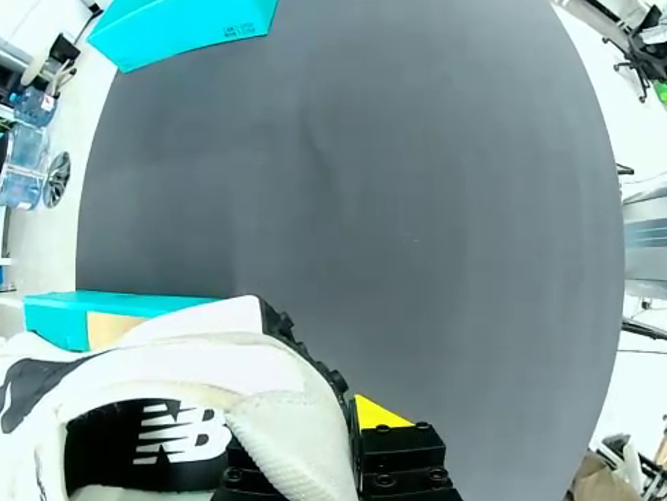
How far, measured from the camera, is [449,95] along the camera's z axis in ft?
1.168

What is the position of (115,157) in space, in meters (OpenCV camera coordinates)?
(-0.357, -0.168, 0.364)

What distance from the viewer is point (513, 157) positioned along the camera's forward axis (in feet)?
1.140

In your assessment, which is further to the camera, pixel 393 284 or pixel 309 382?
pixel 393 284

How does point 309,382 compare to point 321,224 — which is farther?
point 321,224

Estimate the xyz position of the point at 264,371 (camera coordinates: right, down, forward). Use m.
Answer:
(-0.021, 0.035, 0.079)

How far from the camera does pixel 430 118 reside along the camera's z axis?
1.160 feet

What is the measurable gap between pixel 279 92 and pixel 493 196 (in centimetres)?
32.4

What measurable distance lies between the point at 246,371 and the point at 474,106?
44.0 cm

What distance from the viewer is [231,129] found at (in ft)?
1.177

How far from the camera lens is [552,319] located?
0.330m

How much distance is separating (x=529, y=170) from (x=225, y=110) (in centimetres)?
44.3

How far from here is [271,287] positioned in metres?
0.343

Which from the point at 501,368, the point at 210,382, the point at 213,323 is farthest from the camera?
the point at 501,368

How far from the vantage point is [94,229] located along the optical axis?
1.169 feet

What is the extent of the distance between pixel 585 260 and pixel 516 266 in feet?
0.507

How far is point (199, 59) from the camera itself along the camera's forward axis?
14.63 inches
